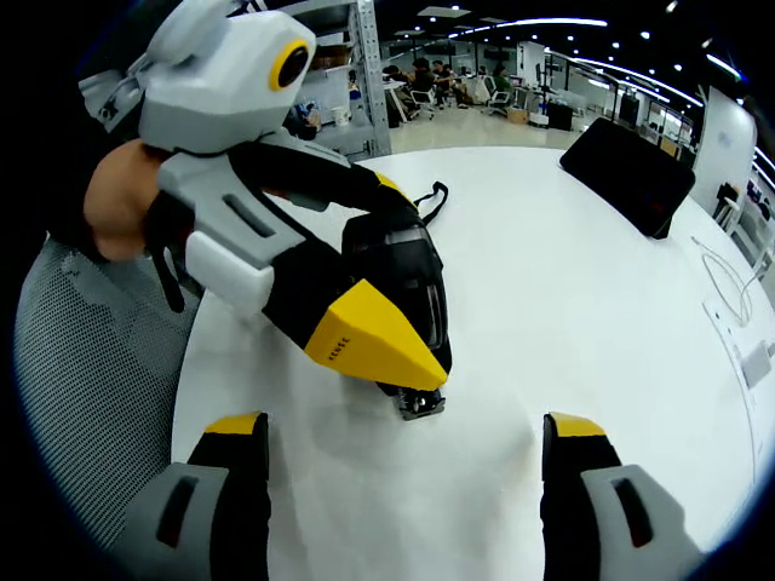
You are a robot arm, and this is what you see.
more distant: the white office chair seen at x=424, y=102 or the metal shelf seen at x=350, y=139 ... white office chair
